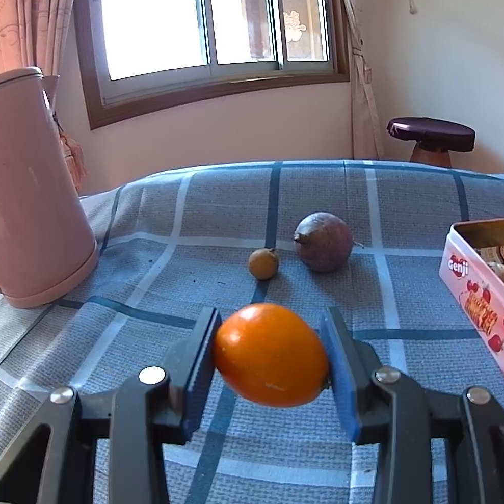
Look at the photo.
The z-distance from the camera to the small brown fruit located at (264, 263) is 263 millimeters.
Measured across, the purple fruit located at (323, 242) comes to 52 millimeters.
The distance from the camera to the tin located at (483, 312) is 182 millimeters.
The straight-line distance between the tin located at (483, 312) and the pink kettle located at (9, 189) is 406 millimeters.
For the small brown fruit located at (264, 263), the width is 27 millimeters.
